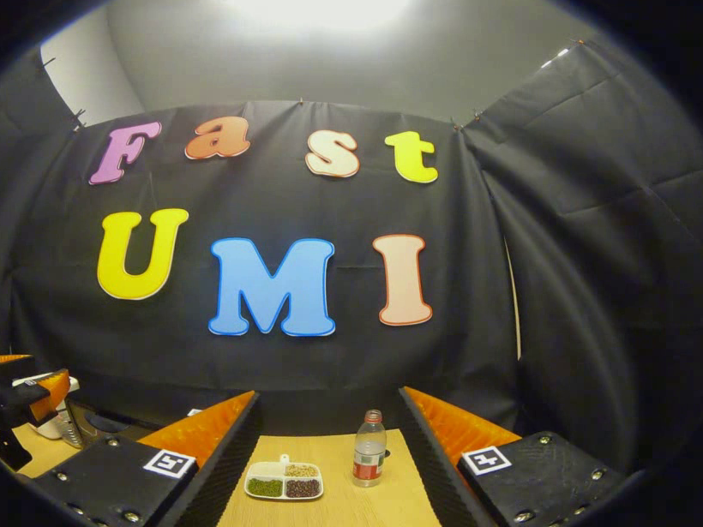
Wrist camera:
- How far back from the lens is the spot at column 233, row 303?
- approximately 64.6 cm
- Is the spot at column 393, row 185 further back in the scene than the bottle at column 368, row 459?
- yes
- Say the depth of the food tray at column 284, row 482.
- approximately 36.1 cm
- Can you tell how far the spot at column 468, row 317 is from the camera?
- approximately 79.0 cm
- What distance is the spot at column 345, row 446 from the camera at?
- approximately 54.5 cm
